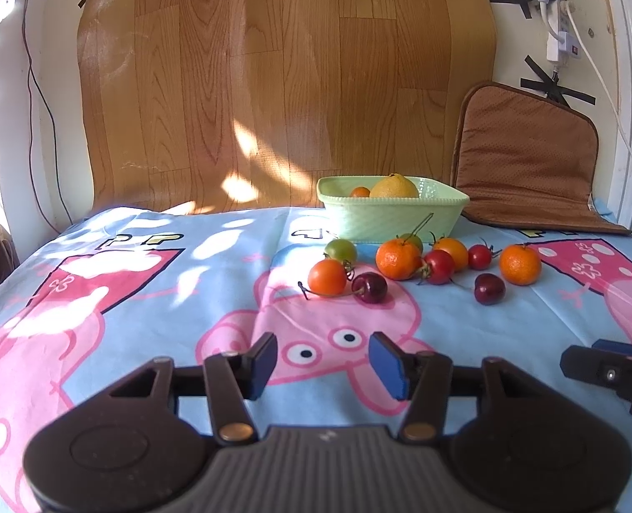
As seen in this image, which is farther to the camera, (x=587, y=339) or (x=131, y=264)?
(x=131, y=264)

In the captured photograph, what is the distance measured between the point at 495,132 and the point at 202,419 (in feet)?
1.895

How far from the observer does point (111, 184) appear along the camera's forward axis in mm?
518

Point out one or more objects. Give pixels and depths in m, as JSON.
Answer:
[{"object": "yellow fruit", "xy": [394, 186], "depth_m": 0.381}, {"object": "pale green bowl", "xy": [393, 221], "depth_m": 0.322}, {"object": "cartoon-print cloth", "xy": [162, 314], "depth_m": 0.226}]

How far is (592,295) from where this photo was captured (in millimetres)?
211

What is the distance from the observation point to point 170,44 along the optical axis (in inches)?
15.77

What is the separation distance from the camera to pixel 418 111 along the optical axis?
1.515ft

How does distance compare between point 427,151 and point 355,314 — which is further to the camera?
point 427,151

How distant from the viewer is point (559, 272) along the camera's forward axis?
258 mm

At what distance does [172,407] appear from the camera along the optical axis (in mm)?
69

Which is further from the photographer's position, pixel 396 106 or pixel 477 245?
pixel 396 106

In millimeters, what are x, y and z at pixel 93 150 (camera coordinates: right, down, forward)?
(-454, -219, 486)

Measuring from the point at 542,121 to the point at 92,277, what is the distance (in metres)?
0.755

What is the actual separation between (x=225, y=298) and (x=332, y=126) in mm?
357

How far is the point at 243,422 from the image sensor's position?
0.062 metres

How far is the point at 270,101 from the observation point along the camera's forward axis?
0.456m

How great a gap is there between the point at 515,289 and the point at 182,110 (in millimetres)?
552

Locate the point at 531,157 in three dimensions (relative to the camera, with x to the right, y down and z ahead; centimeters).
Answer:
(40.9, -19.5, 46.5)
